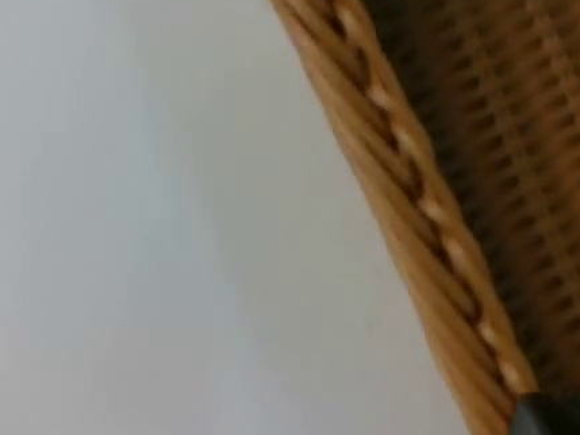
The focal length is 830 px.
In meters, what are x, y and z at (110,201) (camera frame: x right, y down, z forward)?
(-0.046, -0.004, 0.210)

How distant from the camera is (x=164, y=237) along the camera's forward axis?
0.212 metres

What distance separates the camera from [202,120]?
21.9cm

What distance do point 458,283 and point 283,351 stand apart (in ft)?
0.210

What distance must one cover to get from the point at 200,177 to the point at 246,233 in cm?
1.9

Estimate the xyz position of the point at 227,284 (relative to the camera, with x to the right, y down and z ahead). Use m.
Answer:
(-0.016, 0.017, 0.214)

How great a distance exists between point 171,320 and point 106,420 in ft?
0.094

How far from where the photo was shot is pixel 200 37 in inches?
8.77

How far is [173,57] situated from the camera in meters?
0.220

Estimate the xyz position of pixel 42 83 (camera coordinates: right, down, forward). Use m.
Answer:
(-0.063, -0.034, 0.210)

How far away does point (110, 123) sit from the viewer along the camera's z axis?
21.3cm

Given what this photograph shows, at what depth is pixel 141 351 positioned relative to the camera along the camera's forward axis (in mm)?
206

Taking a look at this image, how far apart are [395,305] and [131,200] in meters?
0.076

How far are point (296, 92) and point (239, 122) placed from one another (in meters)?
0.019

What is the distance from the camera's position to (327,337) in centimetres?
21.8

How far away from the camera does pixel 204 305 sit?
0.212m

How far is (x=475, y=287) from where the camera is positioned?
16.5 cm

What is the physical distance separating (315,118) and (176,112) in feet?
0.126
